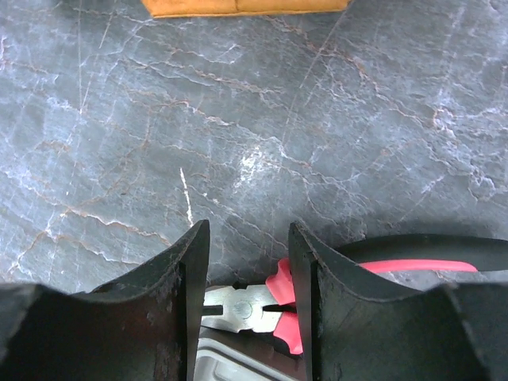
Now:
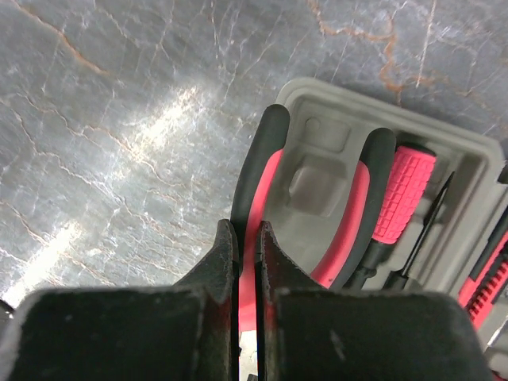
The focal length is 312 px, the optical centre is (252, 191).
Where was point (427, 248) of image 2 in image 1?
out of view
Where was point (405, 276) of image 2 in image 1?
out of view
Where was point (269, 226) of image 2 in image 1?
moved
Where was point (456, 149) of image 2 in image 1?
out of view
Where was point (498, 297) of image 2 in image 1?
out of view
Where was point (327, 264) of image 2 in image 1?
moved
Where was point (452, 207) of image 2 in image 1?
out of view
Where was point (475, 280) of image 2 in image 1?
out of view
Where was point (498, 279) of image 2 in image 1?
out of view
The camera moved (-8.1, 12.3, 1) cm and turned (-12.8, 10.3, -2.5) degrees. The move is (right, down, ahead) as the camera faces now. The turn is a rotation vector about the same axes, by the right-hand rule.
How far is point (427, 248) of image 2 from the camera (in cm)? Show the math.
Same point in image 1: out of view, so can't triangulate
Estimated depth ≈ 17.7 cm
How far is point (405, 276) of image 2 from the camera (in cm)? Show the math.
Same point in image 1: out of view, so can't triangulate
Estimated depth ≈ 18.4 cm
